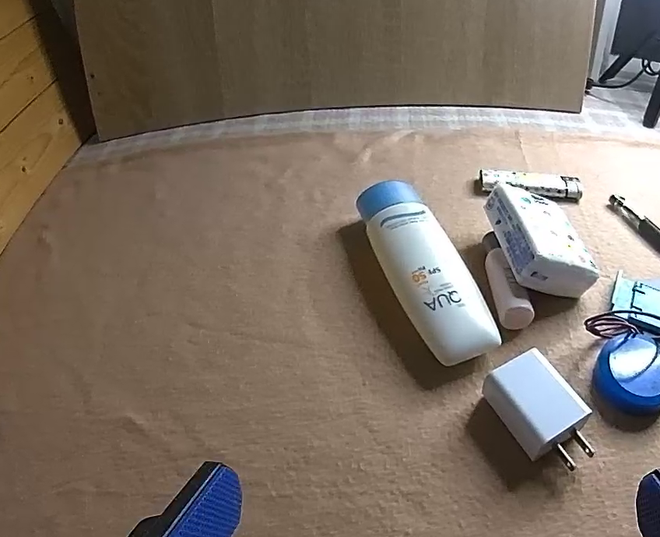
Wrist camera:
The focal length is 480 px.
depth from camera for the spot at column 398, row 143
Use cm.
Around 41.7 cm.

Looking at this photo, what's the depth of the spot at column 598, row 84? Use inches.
Around 19.2 in.

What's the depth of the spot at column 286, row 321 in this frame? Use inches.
Around 11.6 in.

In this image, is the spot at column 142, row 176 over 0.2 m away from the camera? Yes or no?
Yes.

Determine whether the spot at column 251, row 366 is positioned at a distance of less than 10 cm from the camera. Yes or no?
No.

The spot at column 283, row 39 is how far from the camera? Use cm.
Around 45.1 cm.

